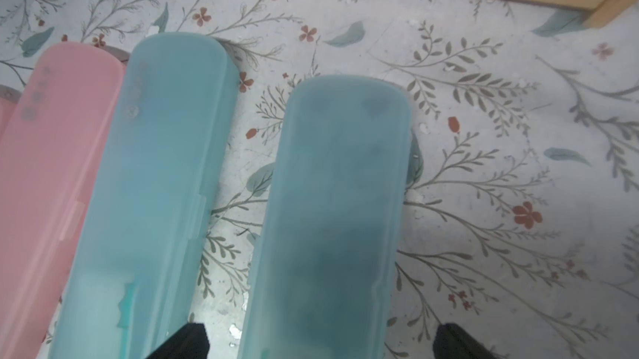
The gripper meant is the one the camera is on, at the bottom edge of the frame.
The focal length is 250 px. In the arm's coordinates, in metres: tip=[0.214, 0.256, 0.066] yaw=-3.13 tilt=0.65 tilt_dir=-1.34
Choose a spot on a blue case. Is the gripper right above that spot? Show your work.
Blue case: at (136, 261)
Spot straight below the gripper: (334, 312)
Offset right in the picture: about -0.119 m
Offset up in the picture: about 0.023 m
Picture right, in the arm's axes = (cos(yaw), sin(yaw)) = (cos(-3.13), sin(-3.13)) = (-1.000, -0.012)
Picture up, in the arm's axes = (-sin(yaw), cos(yaw)) = (0.012, -1.000)
Move = offset right * picture right + offset up * picture up = -0.119 * (-1.000, -0.012) + 0.023 * (0.012, -1.000) = (0.119, -0.022) m
Goal = tip + move = (0.214, 0.256) + (0.119, -0.022) = (0.333, 0.234) m
Distance to move = sqrt(0.119^2 + (-0.022)^2) = 0.121 m
Lined up (within 0.02 m)? 0.121 >= 0.02, so no
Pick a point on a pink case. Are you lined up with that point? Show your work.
Pink case: at (32, 194)
Spot straight below the gripper: (334, 312)
Offset right in the picture: about -0.201 m
Offset up in the picture: about 0.062 m
Picture right, in the arm's axes = (cos(yaw), sin(yaw)) = (cos(-3.13), sin(-3.13)) = (-1.000, -0.012)
Picture up, in the arm's axes = (-sin(yaw), cos(yaw)) = (0.012, -1.000)
Move = offset right * picture right + offset up * picture up = -0.201 * (-1.000, -0.012) + 0.062 * (0.012, -1.000) = (0.202, -0.060) m
Goal = tip + move = (0.214, 0.256) + (0.202, -0.060) = (0.416, 0.196) m
Distance to move = sqrt(0.202^2 + (-0.060)^2) = 0.211 m
Lined up (within 0.02 m)? 0.211 >= 0.02, so no
